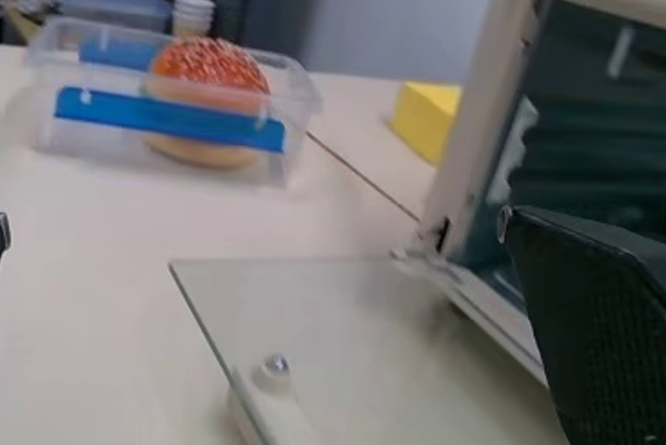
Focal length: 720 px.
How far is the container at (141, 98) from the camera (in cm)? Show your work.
Physical span ≈ 17.7 cm
Edge pixels: (36, 80), (306, 127)
Apparent span = √((306 − 36)² + (127 − 80)²) = 274 px
Distance from the camera = focal length × physical span ÷ apparent span = 720 × 17.7 ÷ 274 = 46.5 cm
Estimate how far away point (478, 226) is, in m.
0.361
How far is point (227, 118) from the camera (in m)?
0.470
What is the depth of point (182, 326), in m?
0.331
